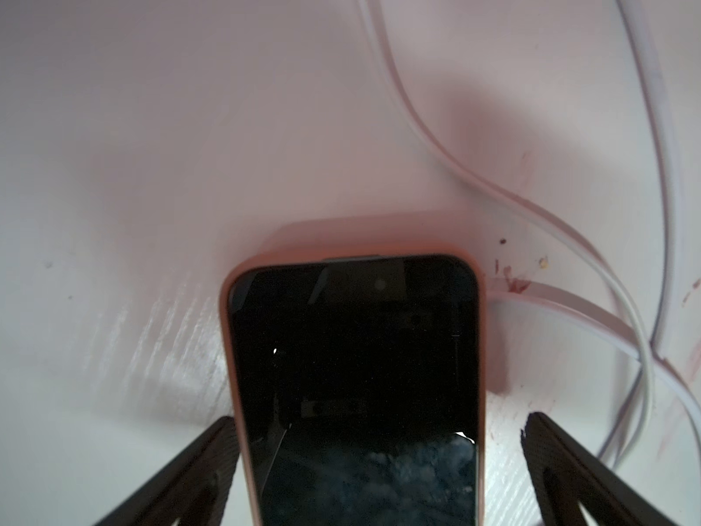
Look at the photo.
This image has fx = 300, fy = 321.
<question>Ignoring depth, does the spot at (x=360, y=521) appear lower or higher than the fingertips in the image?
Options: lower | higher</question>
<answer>lower</answer>
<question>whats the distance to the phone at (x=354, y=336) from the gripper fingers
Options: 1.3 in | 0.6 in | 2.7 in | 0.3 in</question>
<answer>1.3 in</answer>
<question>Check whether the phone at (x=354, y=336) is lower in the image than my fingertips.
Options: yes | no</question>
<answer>no</answer>
